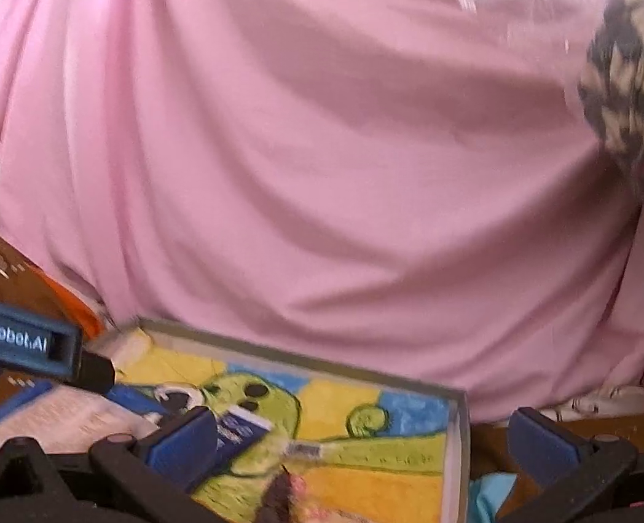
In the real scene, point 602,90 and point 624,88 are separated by 3.0 centimeters, point to point.
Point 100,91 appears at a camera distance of 45.6 centimeters.
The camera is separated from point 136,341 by 45.4 centimeters.
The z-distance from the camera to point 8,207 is 48.0 centimeters.
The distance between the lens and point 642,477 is 6.5 centimeters.
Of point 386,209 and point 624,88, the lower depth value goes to point 624,88.
